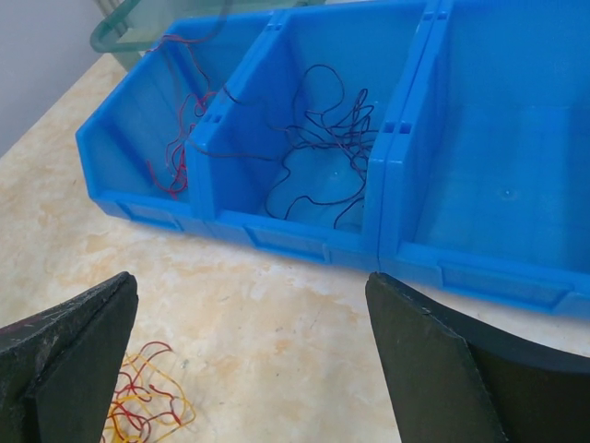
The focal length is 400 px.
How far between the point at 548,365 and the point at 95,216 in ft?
1.63

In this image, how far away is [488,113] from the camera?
40.8 cm

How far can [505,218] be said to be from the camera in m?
0.34

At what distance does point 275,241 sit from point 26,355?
0.861 feet

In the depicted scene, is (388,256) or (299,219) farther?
(299,219)

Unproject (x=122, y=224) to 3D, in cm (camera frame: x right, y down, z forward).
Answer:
(-20.2, 0.4, 44.9)

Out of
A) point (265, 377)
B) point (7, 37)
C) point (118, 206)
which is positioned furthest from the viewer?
point (7, 37)

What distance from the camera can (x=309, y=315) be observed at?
0.33m

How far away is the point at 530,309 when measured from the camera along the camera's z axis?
0.27 meters

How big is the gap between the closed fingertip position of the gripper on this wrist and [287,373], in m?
0.18

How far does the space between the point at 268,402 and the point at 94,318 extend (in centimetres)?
22.1

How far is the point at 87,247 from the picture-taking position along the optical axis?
44.1 cm

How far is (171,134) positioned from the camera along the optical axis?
1.582 feet

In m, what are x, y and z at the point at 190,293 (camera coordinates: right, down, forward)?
(-0.099, 0.068, 0.369)

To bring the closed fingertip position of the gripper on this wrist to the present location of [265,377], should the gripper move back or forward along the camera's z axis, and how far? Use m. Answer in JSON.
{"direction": "forward", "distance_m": 0.158}

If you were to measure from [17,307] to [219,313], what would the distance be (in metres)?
0.25

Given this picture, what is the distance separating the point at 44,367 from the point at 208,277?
29.8 cm

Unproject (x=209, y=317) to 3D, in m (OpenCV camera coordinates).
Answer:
(-0.076, 0.086, 0.349)

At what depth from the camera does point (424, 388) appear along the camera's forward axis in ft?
0.33

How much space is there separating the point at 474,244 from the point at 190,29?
1.272ft

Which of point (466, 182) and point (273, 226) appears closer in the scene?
point (273, 226)

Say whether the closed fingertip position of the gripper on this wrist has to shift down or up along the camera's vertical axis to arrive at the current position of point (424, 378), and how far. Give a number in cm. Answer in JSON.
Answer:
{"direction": "down", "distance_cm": 1.8}

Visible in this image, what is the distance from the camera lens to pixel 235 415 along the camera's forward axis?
0.29m

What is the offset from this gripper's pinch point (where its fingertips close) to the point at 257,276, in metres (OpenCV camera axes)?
(-0.019, 0.029, 0.215)

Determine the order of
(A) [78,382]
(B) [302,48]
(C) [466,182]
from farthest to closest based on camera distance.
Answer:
1. (B) [302,48]
2. (C) [466,182]
3. (A) [78,382]

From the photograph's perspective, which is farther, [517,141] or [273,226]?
[517,141]

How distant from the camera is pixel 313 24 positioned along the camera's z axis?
0.41 m
